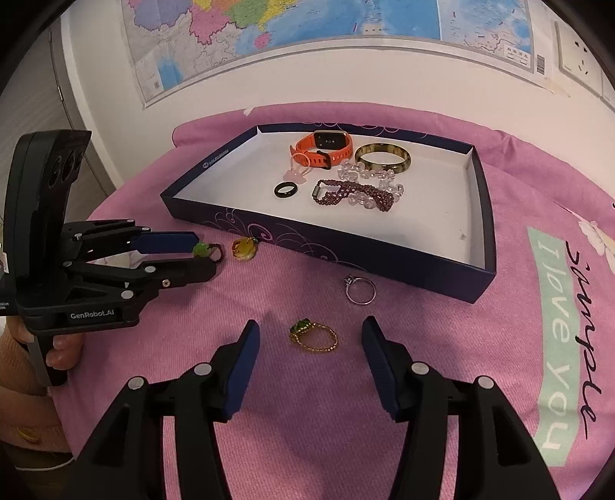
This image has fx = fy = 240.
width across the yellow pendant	0.021 m
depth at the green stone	0.127 m
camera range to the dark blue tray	0.137 m
